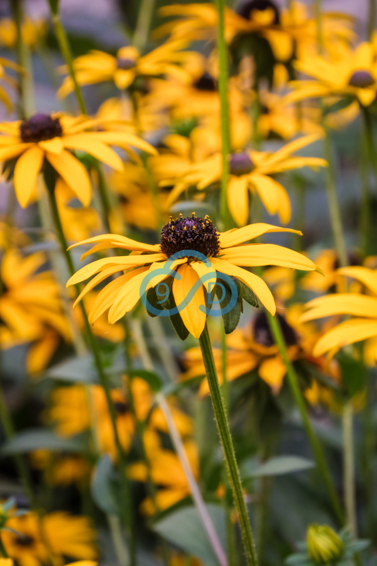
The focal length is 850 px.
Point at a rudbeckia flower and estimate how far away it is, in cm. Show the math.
Pixel: (185, 267)
Opposite edges: (66, 283), (309, 260)
Size in the image = √((309 − 66)² + (283 − 260)²) = 244 px
Physical size ≈ 6.1 cm
Depth = focal length × physical size / size in the image = 850 × 6.1 / 244 = 21.2 cm
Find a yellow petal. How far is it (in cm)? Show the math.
Pixel: (250, 233)
Opposite edges: (220, 239), (298, 230)
Size in the image = √((298 − 220)² + (239 − 230)²) = 79 px
Physical size ≈ 2.1 cm
Depth = focal length × physical size / size in the image = 850 × 2.1 / 79 = 22.6 cm
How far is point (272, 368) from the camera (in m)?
0.319
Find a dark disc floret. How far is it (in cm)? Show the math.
Pixel: (190, 236)
Opposite edges: (161, 235), (218, 236)
Size in the image = √((218 − 161)² + (236 − 235)²) = 57 px
Physical size ≈ 1.5 cm
Depth = focal length × physical size / size in the image = 850 × 1.5 / 57 = 22.4 cm
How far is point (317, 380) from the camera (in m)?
0.328
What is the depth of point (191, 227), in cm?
22.7
